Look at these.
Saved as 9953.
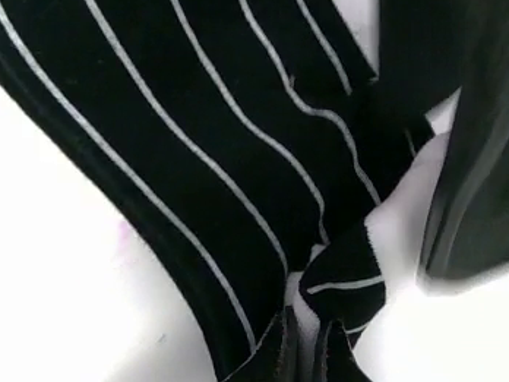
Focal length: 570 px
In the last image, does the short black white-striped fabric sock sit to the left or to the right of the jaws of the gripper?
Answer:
left
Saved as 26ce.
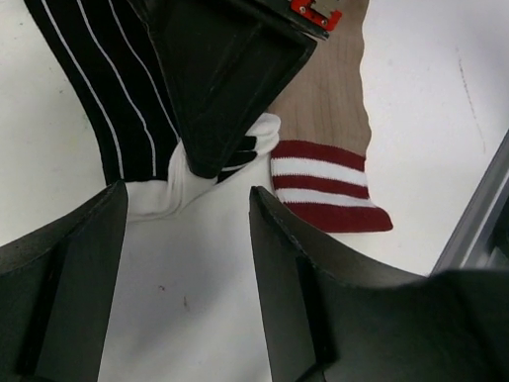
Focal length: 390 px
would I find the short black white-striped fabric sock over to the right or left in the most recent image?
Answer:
left
